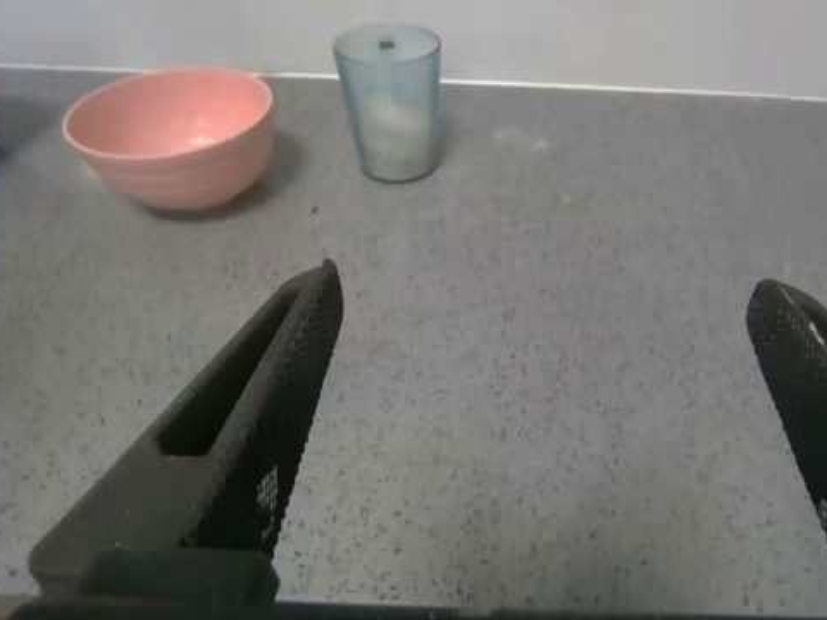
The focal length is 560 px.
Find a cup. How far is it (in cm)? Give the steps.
Pixel: (388, 104)
Edges: (344, 104), (439, 102)
Apparent size = √((439 − 344)² + (104 − 102)²) = 95 px
Real size ≈ 7.6 cm
Depth = focal length × real size / apparent size = 560 × 7.6 / 95 = 44.8 cm
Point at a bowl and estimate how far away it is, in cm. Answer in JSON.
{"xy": [169, 133], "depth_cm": 47.4}
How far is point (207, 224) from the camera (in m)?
0.44
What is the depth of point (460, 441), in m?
0.31
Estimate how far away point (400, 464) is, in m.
0.30
